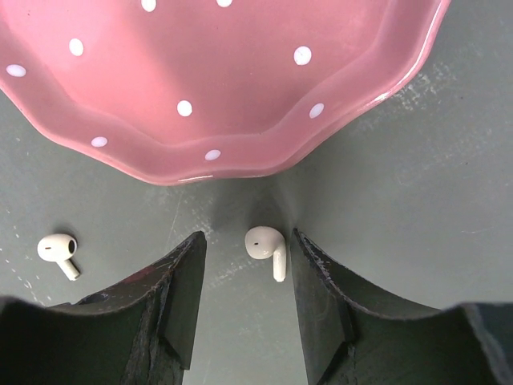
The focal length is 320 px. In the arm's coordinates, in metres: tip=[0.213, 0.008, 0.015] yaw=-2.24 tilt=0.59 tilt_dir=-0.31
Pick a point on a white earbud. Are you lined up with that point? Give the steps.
White earbud: pixel (264, 241)
Spot straight below the gripper: (248, 237)
Error right in the image ≈ 0.008 m
Error up in the image ≈ -0.001 m
Image right, in the arm's axes = (cos(yaw), sin(yaw)) = (cos(-2.24), sin(-2.24)) = (-0.620, -0.784)
Image up, in the arm's axes = (-sin(yaw), cos(yaw)) = (0.784, -0.620)
Move = error right × image right + error up × image up = 0.008 × (-0.620, -0.784) + (-0.001) × (0.784, -0.620) = (-0.006, -0.006) m
Goal = tip + move = (0.213, 0.008) + (-0.006, -0.006) = (0.207, 0.002) m
Distance to move = √((-0.006)² + (-0.006)²) = 0.008 m
Lined up (within 0.02 m)? 0.008 < 0.02, so yes
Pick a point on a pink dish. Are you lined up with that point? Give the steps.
Pink dish: pixel (177, 91)
Spot straight below the gripper: (248, 237)
Error right in the image ≈ -0.029 m
Error up in the image ≈ 0.065 m
Image right, in the arm's axes = (cos(yaw), sin(yaw)) = (cos(-2.24), sin(-2.24)) = (-0.620, -0.784)
Image up, in the arm's axes = (-sin(yaw), cos(yaw)) = (0.784, -0.620)
Move = error right × image right + error up × image up = -0.029 × (-0.620, -0.784) + 0.065 × (0.784, -0.620) = (0.069, -0.018) m
Goal = tip + move = (0.213, 0.008) + (0.069, -0.018) = (0.282, -0.010) m
Distance to move = √(0.069² + (-0.018)²) = 0.071 m
Lined up (within 0.02 m)? 0.071 ≥ 0.02, so no
